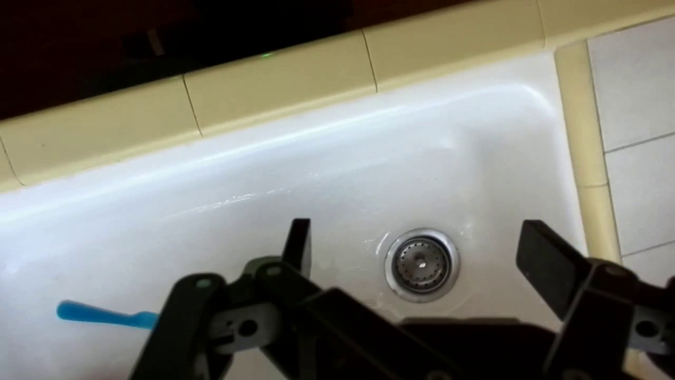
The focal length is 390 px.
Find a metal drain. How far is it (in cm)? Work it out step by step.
Position in the image: (423, 257)
Endpoints: (385, 265), (458, 265)
Size in pixels = 458 − 385 = 73 px
Physical size ≈ 10.9 cm
Distance = focal length × physical size ÷ size in pixels = 390 × 10.9 ÷ 73 = 58.2 cm
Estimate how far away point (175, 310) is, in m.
0.097
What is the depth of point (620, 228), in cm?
39.6
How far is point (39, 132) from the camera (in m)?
0.314
